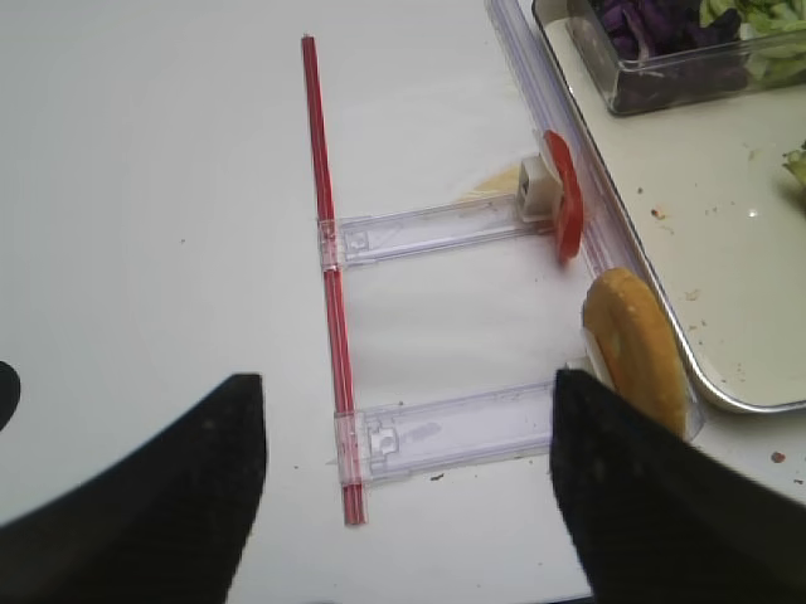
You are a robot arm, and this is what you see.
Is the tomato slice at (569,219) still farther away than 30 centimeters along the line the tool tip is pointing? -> No.
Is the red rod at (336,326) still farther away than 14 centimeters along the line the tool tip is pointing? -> Yes.
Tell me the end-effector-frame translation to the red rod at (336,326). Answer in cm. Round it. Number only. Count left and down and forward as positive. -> 4, 9, 22
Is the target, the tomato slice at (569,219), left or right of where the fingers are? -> right
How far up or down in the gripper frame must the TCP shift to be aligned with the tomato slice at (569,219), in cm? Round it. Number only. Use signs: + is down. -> 3
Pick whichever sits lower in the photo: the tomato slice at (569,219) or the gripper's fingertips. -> The gripper's fingertips.
